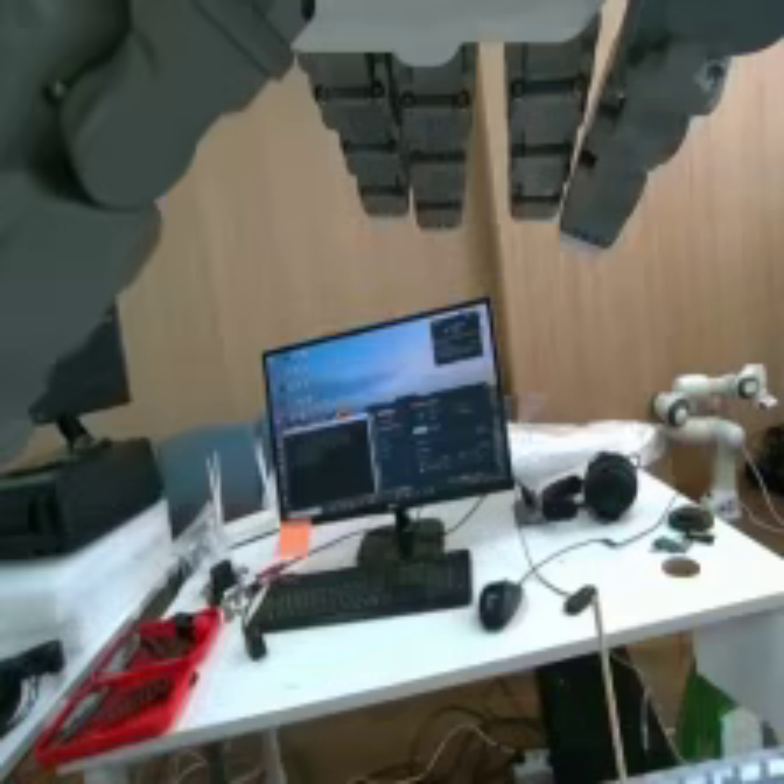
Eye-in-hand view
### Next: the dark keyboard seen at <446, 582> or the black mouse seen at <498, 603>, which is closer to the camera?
the black mouse

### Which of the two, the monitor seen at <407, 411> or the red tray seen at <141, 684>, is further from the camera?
the monitor

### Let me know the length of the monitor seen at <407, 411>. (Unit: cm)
approx. 53.2cm

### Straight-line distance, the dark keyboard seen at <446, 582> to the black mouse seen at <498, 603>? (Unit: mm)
approx. 143mm

